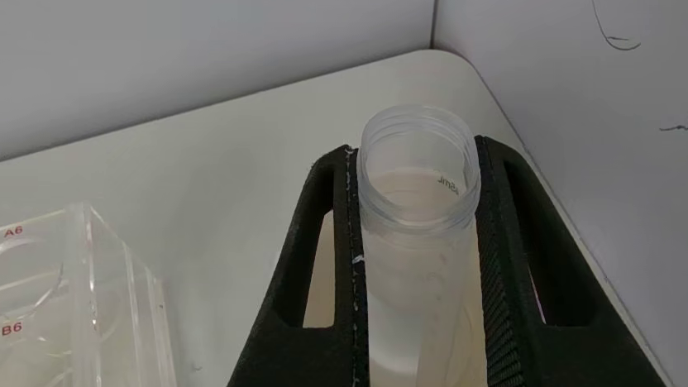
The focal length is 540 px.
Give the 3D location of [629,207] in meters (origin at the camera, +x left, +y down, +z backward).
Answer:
(-0.115, 0.005, -0.210)

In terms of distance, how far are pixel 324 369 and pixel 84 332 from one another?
0.107m

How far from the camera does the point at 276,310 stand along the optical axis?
0.115 metres

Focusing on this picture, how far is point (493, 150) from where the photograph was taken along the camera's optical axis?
0.154 m

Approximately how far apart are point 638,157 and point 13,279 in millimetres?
244

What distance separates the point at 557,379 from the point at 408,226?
62mm

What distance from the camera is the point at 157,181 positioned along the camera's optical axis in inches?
11.40

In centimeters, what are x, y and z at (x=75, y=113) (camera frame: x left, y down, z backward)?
(14.9, -4.5, -30.7)

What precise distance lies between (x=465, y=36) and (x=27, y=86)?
0.782ft

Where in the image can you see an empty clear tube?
(418, 244)

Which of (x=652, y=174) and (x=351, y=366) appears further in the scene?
(x=652, y=174)

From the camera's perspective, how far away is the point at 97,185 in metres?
0.291

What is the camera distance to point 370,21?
0.324m

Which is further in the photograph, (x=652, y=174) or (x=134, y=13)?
(x=134, y=13)

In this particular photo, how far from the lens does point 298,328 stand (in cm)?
11.0

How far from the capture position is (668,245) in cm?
19.4

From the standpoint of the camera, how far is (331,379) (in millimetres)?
100

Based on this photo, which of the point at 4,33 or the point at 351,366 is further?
the point at 4,33
